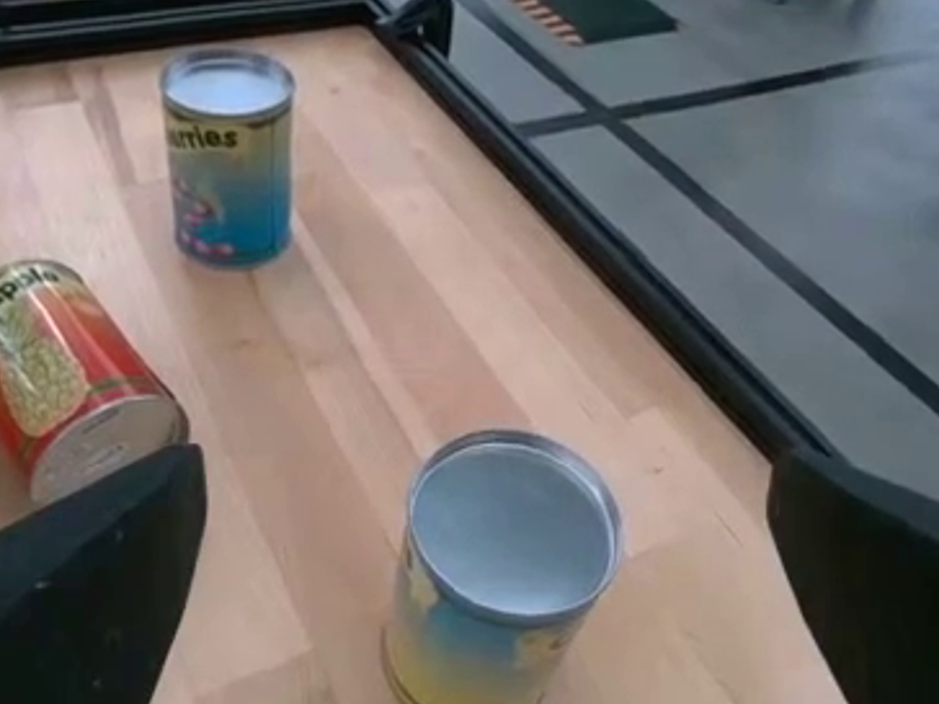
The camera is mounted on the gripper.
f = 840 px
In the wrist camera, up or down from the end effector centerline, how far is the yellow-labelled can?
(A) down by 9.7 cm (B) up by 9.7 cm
(A)

